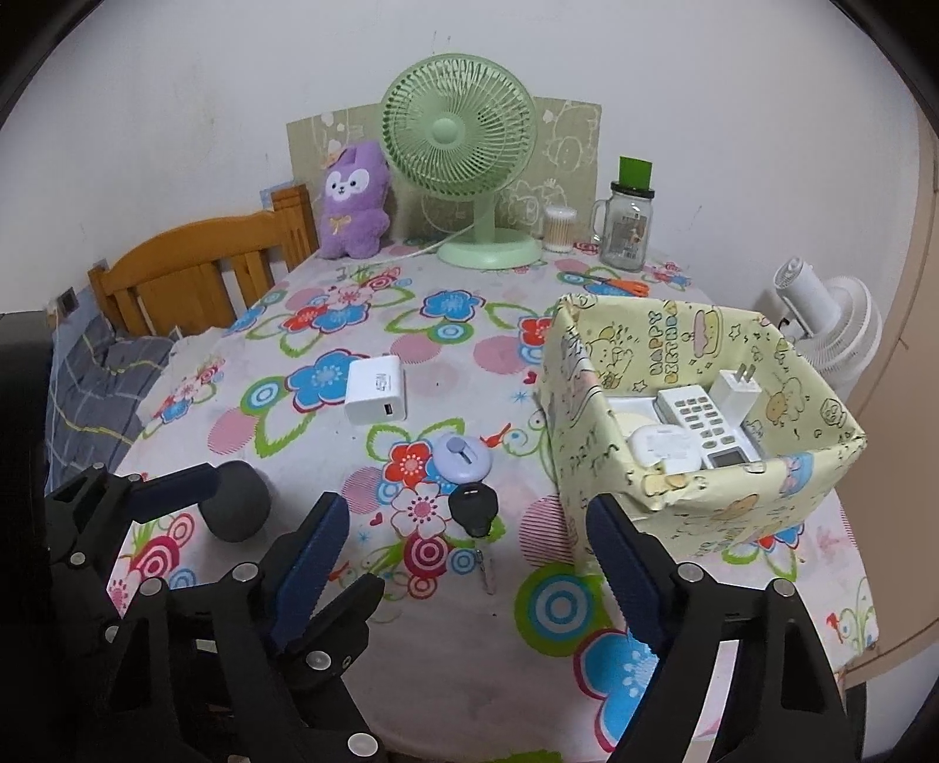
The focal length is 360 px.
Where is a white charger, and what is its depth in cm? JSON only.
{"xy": [375, 389], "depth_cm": 27.6}
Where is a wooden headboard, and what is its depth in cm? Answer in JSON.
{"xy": [199, 276], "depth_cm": 69.2}
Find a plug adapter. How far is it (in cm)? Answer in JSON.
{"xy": [734, 391], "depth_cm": 22.2}
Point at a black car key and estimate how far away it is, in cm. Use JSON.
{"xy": [472, 509], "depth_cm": 21.9}
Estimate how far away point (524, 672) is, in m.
0.146
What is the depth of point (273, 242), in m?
0.632
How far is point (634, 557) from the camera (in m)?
0.073
